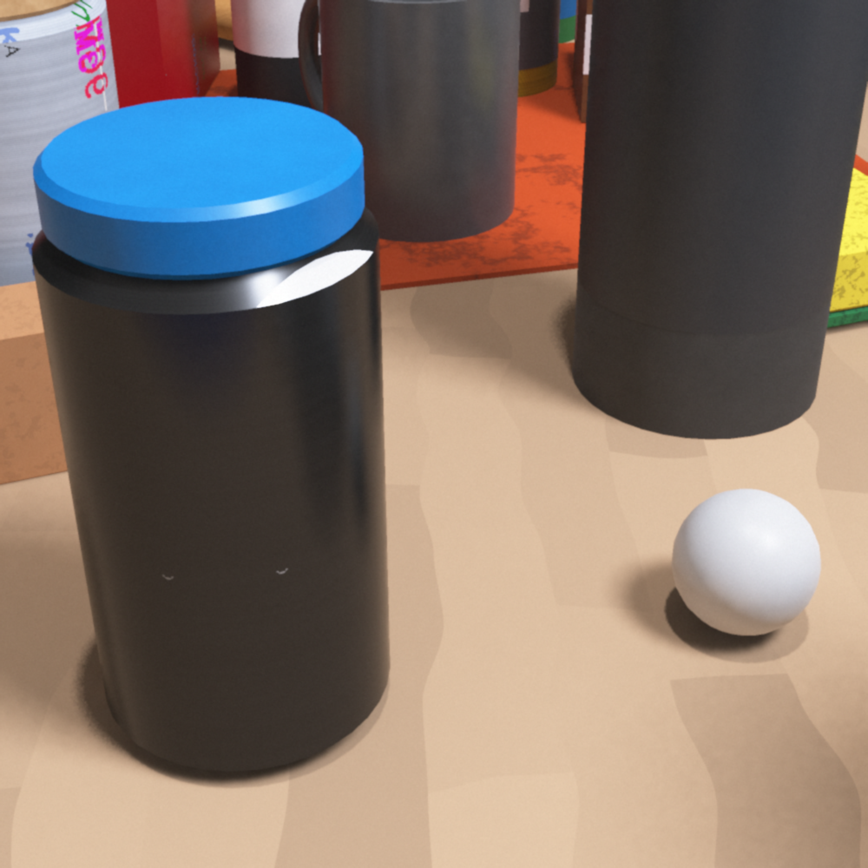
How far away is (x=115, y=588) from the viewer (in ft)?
1.048

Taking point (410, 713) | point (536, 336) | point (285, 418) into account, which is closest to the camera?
point (285, 418)

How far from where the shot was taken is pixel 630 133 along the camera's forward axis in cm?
43.4

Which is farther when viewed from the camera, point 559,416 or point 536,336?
point 536,336

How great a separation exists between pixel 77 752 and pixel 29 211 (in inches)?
7.64

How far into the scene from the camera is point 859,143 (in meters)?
0.712

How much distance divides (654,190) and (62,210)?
0.711ft

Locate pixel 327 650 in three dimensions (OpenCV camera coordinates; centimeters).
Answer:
(-2.5, 5.1, 32.9)

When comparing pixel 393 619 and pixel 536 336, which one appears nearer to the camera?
pixel 393 619

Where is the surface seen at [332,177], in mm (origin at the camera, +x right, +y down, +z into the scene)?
(-20, -51, 281)

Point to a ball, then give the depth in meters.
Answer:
(746, 562), 0.365 meters

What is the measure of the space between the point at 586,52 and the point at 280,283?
47.3cm

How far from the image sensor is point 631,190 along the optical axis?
1.451 feet

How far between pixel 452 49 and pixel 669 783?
0.329 metres

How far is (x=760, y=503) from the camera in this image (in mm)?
374

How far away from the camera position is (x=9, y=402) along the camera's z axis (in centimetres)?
43.9

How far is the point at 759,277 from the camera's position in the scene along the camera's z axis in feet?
1.456

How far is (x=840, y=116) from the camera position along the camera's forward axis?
42.7cm
